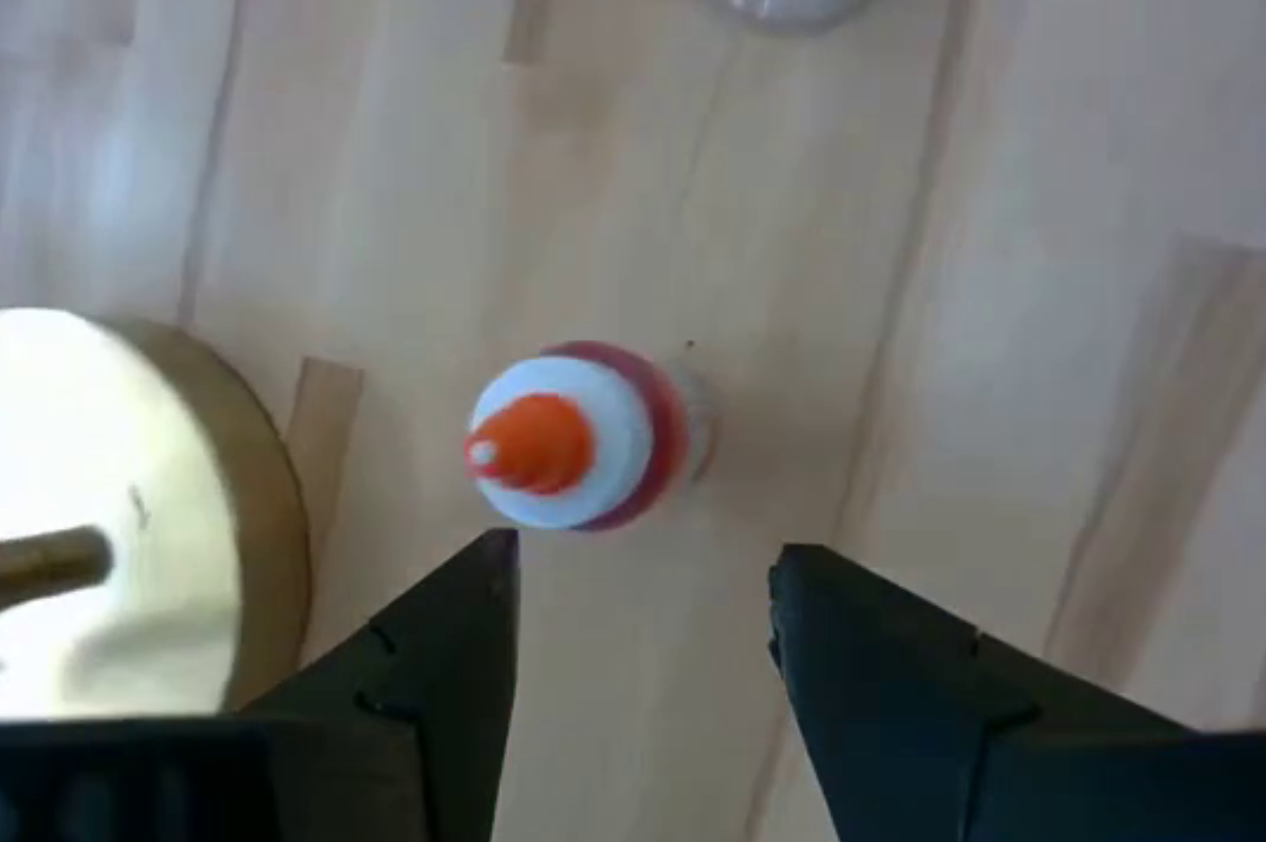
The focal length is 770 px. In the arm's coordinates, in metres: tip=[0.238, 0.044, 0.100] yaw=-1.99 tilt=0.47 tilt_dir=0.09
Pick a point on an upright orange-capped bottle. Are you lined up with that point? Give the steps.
Upright orange-capped bottle: pixel (578, 443)
Going straight down, the gripper lands at: (713, 525)
Offset right in the picture ≈ -0.013 m
Offset up in the picture ≈ 0.018 m
Picture right, in the arm's axes = (cos(yaw), sin(yaw)) = (cos(-1.99), sin(-1.99)) = (-0.407, -0.913)
Picture up, in the arm's axes = (-sin(yaw), cos(yaw)) = (0.913, -0.407)
Move = offset right × picture right + offset up × picture up = -0.013 × (-0.407, -0.913) + 0.018 × (0.913, -0.407) = (0.022, 0.005) m
Target = tip + move = (0.238, 0.044) + (0.022, 0.005) = (0.260, 0.049) m
Length of the move = √(0.022² + 0.005²) = 0.023 m
Lined up (within 0.02 m)? 0.023 ≥ 0.02, so no
